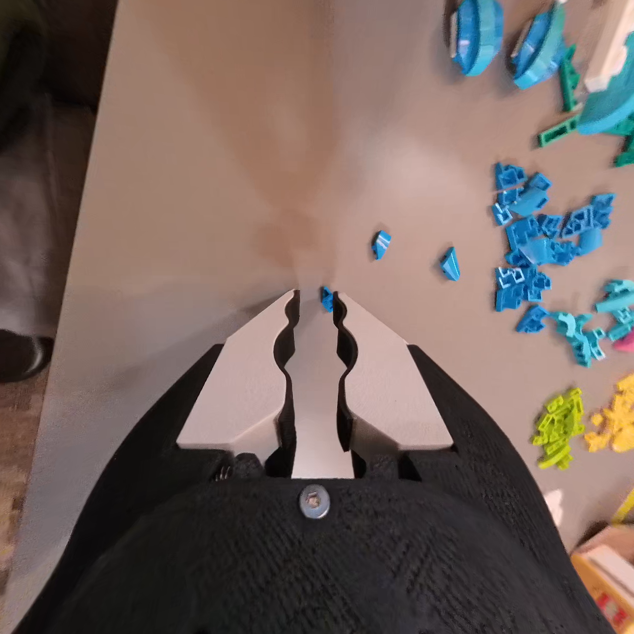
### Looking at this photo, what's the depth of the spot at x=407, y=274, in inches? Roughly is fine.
7 inches.

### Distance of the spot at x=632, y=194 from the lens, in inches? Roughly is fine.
8 inches.

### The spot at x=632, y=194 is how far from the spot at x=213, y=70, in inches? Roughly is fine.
11 inches.

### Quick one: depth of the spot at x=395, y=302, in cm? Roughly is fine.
17 centimeters.

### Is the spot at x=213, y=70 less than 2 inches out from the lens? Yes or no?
No.

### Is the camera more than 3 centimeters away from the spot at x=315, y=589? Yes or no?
Yes.

